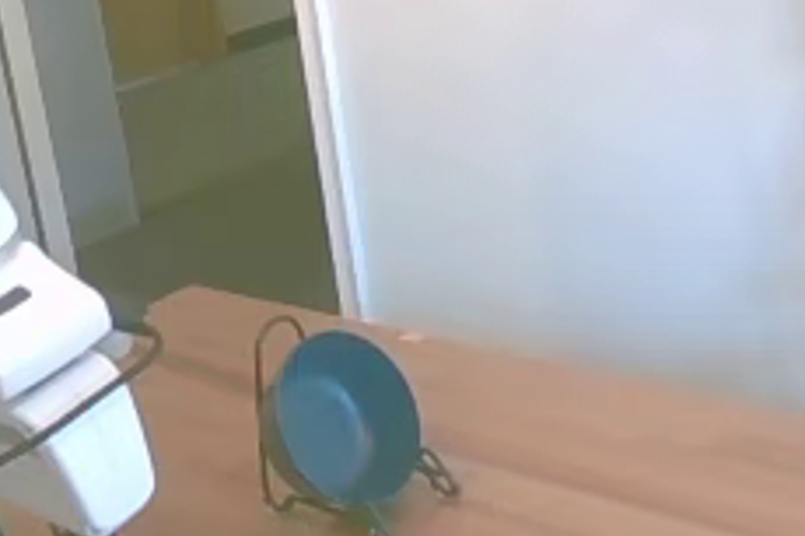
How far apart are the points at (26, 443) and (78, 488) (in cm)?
4.1
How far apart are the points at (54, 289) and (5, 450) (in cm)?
8.0
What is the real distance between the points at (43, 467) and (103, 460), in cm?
3.2
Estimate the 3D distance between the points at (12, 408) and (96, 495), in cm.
5.3
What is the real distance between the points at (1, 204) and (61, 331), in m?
0.072
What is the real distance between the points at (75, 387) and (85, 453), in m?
0.029
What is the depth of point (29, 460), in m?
0.621
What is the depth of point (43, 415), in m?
0.588
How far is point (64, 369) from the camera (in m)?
0.607
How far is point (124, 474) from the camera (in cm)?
61.2
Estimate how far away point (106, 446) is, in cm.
60.5
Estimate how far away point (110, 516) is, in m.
0.607
